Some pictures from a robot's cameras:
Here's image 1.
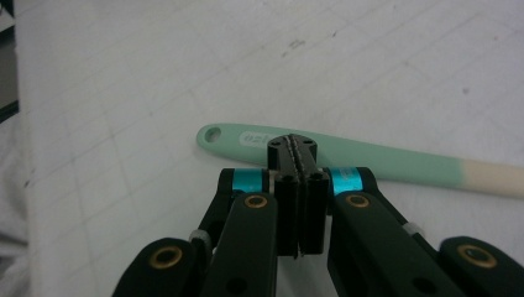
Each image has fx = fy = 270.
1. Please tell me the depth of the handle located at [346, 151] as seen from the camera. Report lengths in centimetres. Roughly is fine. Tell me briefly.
I'd estimate 10 cm.
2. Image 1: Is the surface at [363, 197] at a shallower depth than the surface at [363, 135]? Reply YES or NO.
YES
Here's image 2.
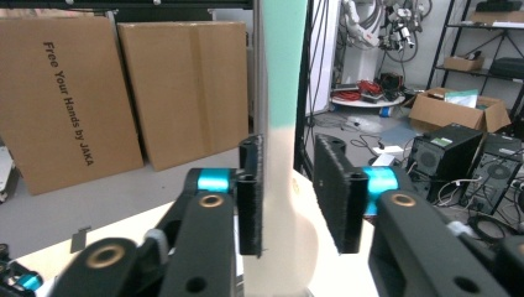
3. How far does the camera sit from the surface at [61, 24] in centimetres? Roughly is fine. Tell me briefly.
Around 129 cm.
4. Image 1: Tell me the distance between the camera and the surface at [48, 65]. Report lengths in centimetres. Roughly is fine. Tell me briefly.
The depth is 19 cm.
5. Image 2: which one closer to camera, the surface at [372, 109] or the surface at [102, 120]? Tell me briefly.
The surface at [102, 120], it seems.
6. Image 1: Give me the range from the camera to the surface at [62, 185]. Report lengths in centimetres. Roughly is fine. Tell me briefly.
Close to 13 cm.
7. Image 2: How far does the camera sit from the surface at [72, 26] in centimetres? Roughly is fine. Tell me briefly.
Around 131 cm.
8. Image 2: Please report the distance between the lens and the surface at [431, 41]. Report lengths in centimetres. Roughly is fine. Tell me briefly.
Maybe 270 cm.
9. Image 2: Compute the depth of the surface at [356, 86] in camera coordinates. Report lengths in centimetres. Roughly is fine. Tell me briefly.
I'd say 282 cm.
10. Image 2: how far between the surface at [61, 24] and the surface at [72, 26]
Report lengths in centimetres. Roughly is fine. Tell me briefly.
Estimated: 4 cm.
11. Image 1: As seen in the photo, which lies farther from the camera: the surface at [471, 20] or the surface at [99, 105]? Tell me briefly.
That would be the surface at [99, 105].
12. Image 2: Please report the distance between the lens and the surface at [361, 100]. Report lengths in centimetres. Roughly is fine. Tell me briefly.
Its depth is about 270 cm.
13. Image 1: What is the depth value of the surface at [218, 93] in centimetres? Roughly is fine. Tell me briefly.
That's 14 cm.
